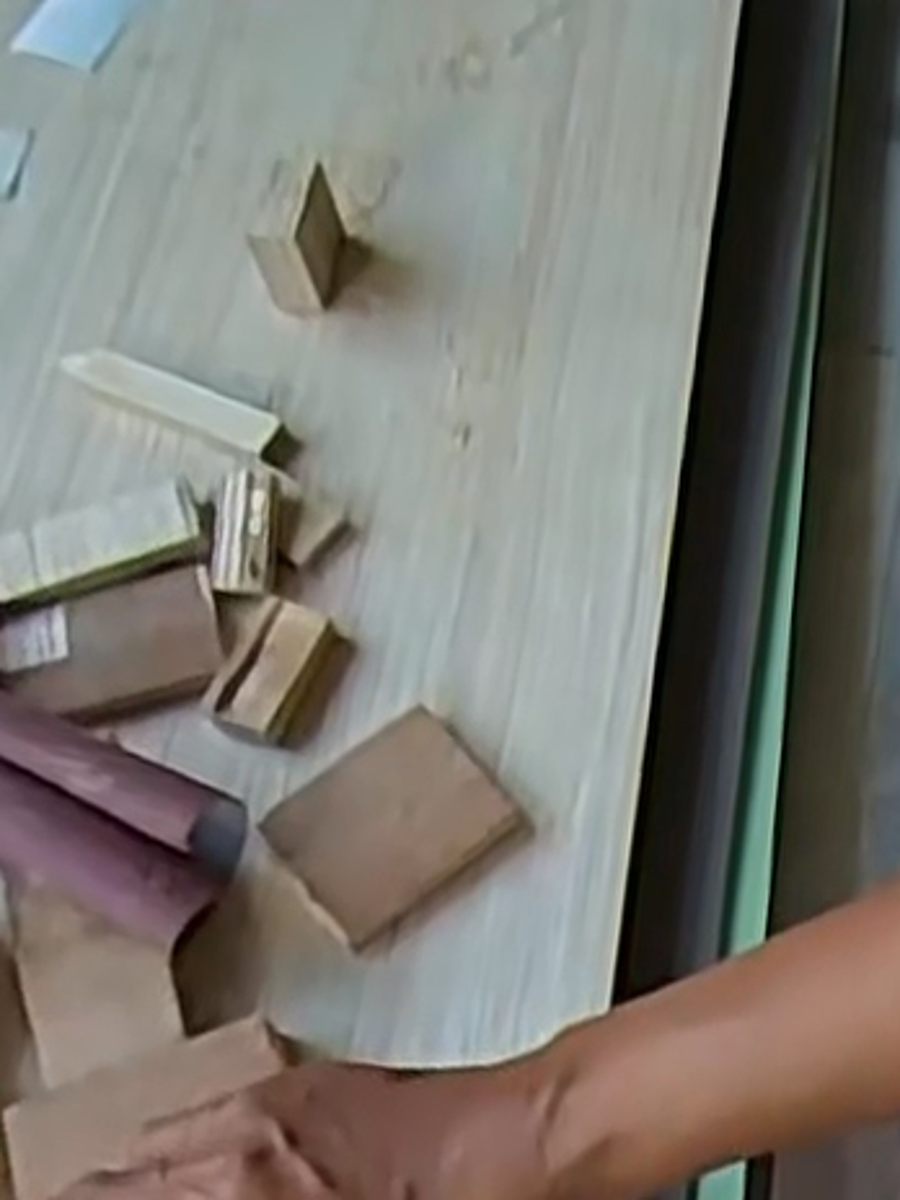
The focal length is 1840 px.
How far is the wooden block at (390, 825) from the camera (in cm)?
55.2
